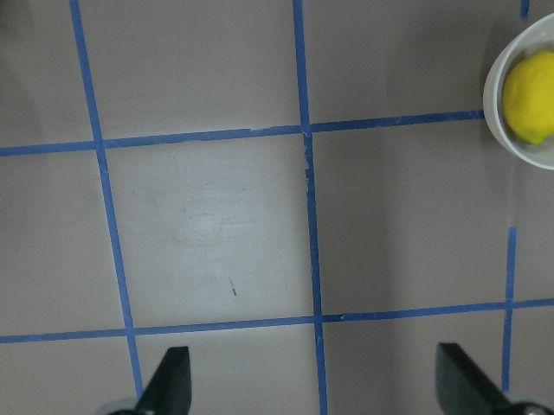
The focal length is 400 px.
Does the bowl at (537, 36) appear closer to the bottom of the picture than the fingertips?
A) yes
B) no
B
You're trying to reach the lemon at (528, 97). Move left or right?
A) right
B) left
A
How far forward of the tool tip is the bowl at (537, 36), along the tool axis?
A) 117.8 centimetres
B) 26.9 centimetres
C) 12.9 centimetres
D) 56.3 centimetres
B
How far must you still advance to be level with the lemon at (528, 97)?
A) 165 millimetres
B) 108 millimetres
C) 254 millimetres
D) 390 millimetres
C
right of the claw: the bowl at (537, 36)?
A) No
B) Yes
B
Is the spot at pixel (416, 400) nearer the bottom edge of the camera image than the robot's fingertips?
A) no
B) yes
B
